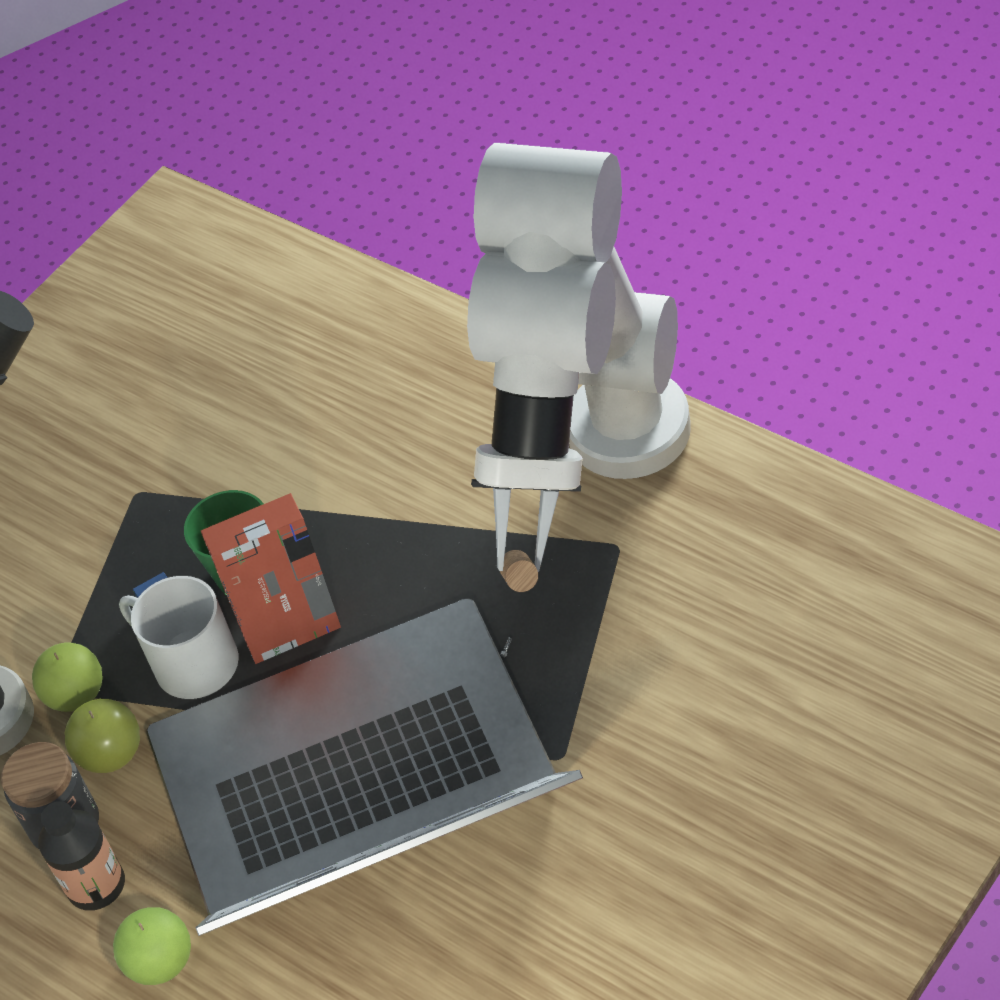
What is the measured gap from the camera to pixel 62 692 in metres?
2.393

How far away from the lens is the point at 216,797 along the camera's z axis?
2333mm

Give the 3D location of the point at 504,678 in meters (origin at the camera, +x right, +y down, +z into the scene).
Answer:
(0.004, 0.179, 2.369)

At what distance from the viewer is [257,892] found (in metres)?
2.259

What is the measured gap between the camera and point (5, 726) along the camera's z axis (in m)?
2.397

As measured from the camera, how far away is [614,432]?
250.1cm

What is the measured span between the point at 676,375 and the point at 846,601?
1459mm

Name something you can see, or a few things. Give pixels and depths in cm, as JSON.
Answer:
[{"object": "bottle", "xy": [80, 857], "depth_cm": 221.8}, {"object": "laptop", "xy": [348, 761], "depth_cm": 233.5}]

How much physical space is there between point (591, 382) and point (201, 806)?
0.582 m

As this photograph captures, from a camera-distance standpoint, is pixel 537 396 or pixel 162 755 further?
pixel 162 755

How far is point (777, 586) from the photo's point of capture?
2405 mm

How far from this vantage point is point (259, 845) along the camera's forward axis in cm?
229.0

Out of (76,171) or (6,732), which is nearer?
(6,732)

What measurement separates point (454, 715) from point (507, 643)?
4.01 inches

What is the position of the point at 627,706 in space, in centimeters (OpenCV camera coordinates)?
(12.6, 20.4, 234.2)

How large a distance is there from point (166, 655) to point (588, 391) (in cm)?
51.6

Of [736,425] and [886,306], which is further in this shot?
[886,306]

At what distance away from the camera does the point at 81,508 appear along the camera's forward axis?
2608 millimetres
